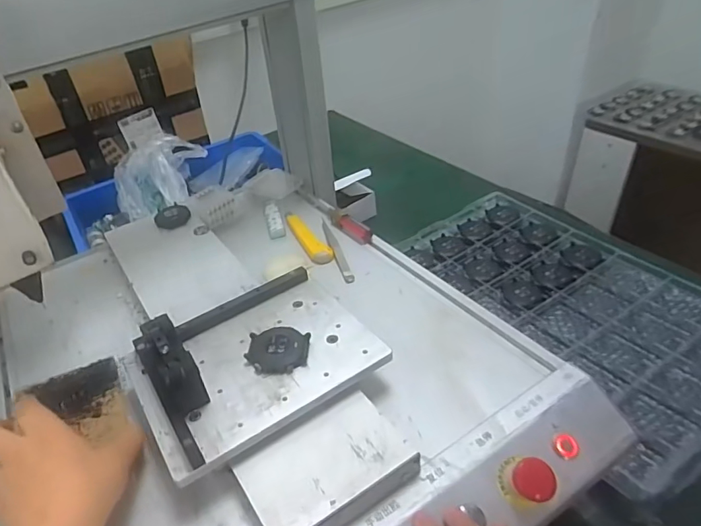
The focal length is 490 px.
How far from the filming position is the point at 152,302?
514 mm

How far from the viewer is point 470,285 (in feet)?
2.35

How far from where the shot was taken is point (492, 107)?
57.18 inches

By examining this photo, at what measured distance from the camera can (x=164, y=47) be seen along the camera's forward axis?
88.4 cm

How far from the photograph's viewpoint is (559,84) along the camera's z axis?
4.227 feet

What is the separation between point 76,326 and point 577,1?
4.237ft

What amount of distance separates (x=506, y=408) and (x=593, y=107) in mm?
1064

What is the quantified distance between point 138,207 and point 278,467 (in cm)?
64.9

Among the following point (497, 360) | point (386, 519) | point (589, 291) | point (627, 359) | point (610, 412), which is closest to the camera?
point (386, 519)

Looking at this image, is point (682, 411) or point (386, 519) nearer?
point (386, 519)

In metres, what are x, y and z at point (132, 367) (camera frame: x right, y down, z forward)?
(-0.194, 0.093, 0.413)

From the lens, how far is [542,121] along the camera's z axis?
1357 mm

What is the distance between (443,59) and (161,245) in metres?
1.19

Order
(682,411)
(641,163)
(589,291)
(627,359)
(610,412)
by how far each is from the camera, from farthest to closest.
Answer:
(641,163) > (589,291) > (627,359) > (682,411) > (610,412)

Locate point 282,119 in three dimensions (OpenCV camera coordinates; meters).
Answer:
(-0.100, -0.207, 0.704)

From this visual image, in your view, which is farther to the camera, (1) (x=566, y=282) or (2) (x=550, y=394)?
(1) (x=566, y=282)

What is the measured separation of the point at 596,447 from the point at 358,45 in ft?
4.76

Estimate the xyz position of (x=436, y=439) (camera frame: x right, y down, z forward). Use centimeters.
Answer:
(6.7, 14.1, 39.5)

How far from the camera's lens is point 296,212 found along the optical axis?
667 millimetres

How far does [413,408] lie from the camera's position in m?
0.42

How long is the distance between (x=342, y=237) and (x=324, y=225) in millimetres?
36

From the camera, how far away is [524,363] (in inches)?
17.86

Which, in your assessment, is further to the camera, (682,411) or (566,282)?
(566,282)
